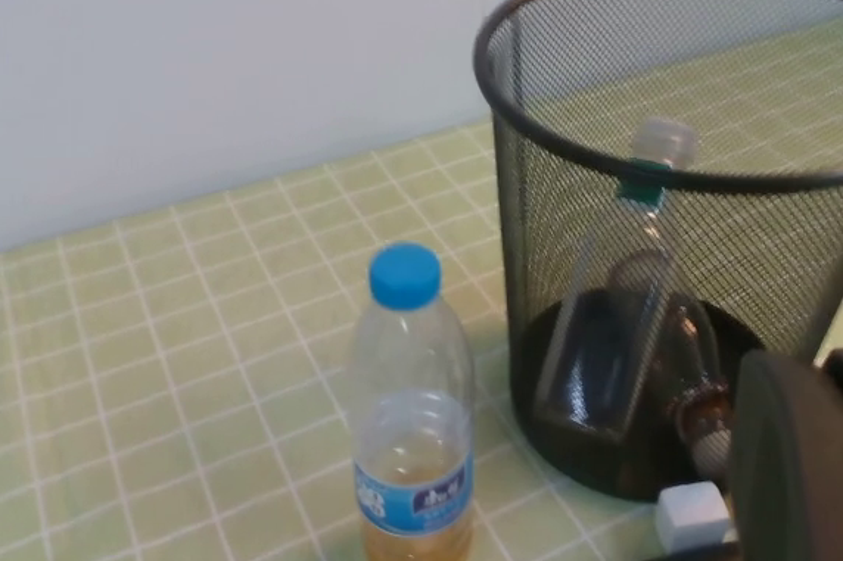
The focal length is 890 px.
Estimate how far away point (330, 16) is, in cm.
77.9
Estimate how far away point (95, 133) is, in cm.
74.8
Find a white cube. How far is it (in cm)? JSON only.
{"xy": [693, 519], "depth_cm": 50.3}
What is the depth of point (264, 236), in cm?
77.9
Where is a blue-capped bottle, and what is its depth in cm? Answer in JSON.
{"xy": [410, 371], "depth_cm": 40.9}
